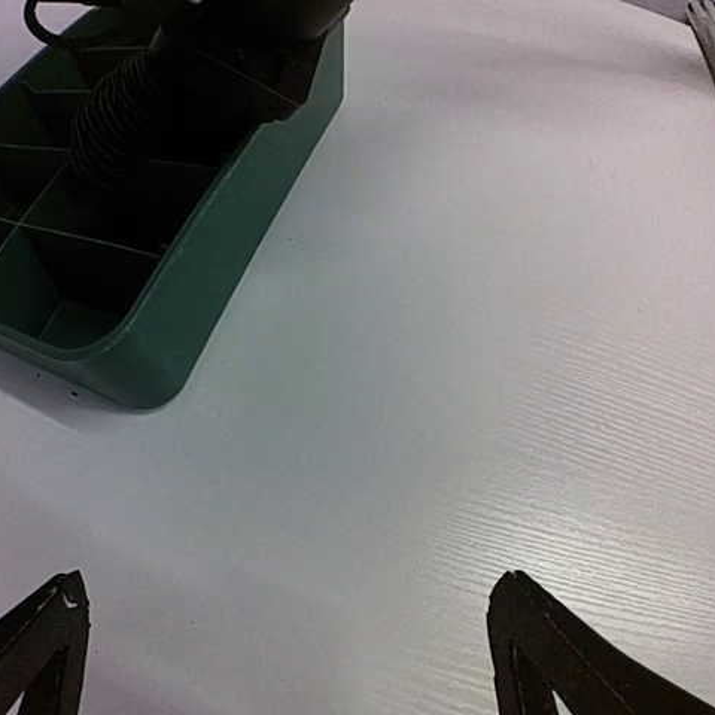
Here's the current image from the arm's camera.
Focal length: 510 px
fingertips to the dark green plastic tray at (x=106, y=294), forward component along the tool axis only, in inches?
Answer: 7.8 in from the fingertips.
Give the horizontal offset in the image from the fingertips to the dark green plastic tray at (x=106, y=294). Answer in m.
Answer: My estimate is 0.103 m to the left.
